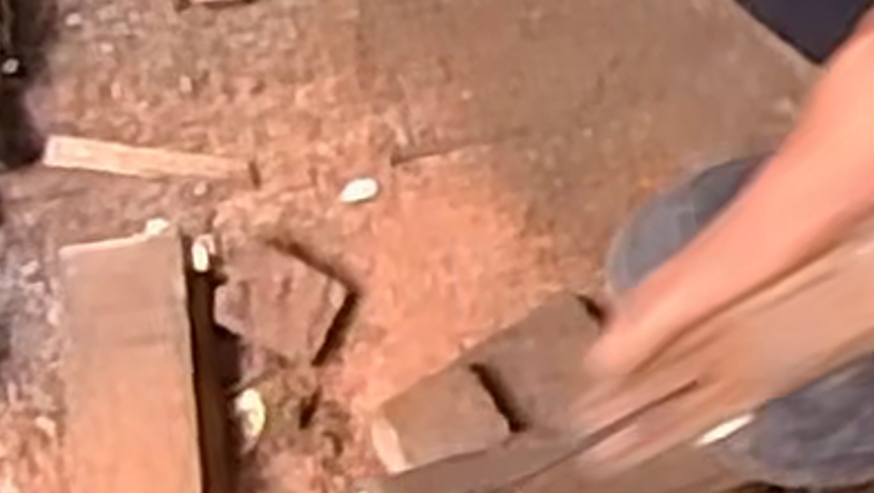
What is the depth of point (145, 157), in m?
0.70
